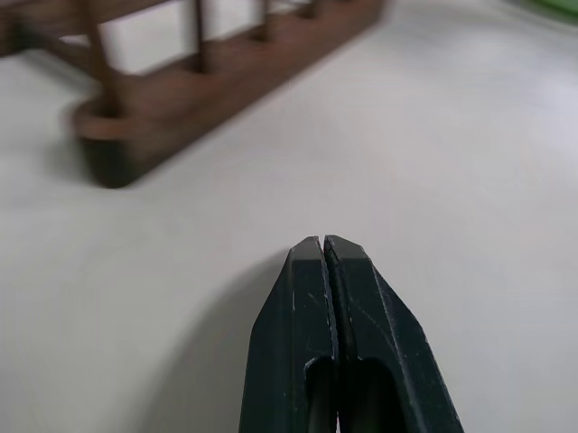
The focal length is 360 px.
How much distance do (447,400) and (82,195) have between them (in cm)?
11.2

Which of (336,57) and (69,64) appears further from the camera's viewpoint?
(336,57)

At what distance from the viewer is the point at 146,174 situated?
0.395 feet

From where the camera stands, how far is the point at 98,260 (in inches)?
3.84

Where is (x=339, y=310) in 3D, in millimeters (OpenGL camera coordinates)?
(9, -18, -68)

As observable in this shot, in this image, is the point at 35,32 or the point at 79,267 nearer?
the point at 79,267

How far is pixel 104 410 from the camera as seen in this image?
7.4cm

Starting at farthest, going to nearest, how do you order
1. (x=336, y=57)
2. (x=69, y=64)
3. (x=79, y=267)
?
(x=336, y=57), (x=69, y=64), (x=79, y=267)

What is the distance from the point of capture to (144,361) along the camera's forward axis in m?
0.082

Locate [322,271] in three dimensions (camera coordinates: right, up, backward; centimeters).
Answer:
(0.7, -1.1, -7.6)

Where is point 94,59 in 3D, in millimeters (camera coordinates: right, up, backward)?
(-54, 44, -96)

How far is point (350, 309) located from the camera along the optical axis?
2.62 inches

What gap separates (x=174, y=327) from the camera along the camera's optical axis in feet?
0.289

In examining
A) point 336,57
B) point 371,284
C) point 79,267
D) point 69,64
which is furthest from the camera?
point 336,57

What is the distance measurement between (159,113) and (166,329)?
0.224 ft

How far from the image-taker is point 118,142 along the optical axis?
4.17 inches

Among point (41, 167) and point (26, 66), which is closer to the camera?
point (41, 167)

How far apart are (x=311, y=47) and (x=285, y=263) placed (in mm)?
132

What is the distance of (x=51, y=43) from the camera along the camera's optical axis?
0.145 m

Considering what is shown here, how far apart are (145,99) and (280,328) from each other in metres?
0.092

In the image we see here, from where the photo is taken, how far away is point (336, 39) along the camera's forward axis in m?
0.191

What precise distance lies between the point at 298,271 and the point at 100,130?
0.249 ft
